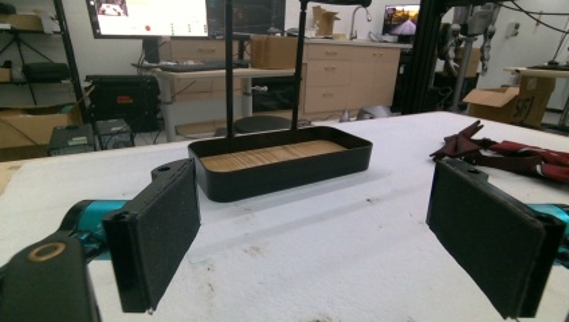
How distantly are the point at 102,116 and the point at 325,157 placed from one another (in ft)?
8.75

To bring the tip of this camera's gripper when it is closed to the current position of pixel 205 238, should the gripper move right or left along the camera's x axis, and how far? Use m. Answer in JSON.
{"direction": "left", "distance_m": 0.068}

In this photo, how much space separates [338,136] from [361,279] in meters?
0.24

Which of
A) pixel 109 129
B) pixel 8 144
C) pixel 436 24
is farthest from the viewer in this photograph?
pixel 8 144

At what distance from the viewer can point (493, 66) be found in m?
3.73

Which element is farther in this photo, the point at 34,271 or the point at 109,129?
the point at 109,129

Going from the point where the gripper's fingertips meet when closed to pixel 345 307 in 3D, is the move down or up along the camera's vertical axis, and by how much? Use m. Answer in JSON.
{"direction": "down", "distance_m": 0.075}

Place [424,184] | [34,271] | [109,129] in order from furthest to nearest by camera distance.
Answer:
1. [109,129]
2. [424,184]
3. [34,271]

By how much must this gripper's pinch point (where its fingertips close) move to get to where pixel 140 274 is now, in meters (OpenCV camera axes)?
(-0.042, 0.018, -0.049)

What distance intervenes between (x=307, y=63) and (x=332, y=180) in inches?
109.84

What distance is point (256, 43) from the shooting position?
64.93 inches

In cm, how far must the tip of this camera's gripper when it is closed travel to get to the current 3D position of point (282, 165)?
16.5

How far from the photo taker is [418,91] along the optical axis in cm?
146.6

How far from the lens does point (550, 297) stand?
17.5 centimetres

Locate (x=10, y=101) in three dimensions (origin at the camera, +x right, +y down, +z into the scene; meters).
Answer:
(-2.201, -0.476, 2.320)

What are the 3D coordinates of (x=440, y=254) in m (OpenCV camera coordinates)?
(0.112, 0.067, 0.207)

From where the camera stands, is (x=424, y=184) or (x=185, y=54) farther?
(x=185, y=54)

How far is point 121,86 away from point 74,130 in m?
1.13

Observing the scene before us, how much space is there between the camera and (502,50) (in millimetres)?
3816

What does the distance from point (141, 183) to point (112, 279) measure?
0.14 meters

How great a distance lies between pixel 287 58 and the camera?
1742 mm

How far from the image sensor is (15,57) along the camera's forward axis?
229.9 cm

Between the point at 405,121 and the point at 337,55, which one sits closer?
the point at 405,121

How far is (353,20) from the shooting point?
3.39 meters

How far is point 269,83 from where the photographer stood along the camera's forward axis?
2.87 metres

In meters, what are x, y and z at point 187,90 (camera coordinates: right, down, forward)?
(-0.798, -0.575, 2.382)

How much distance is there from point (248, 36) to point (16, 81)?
1834 mm
